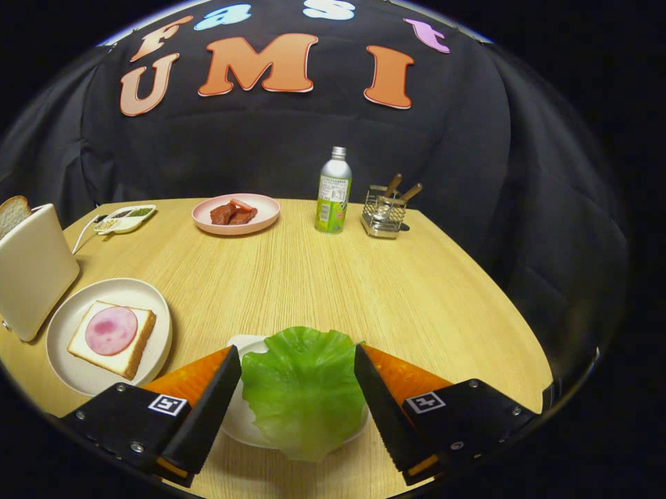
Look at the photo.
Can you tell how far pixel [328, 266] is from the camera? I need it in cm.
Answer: Approximately 37 cm.
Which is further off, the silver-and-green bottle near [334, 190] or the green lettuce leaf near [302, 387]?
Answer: It would be the silver-and-green bottle.
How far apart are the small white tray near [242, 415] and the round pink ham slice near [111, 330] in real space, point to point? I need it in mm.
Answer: Approximately 172 mm.
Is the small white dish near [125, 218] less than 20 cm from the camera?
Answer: No.
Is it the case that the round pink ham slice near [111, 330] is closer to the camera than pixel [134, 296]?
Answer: Yes.
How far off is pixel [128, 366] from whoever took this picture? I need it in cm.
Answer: Its depth is about 11 cm.
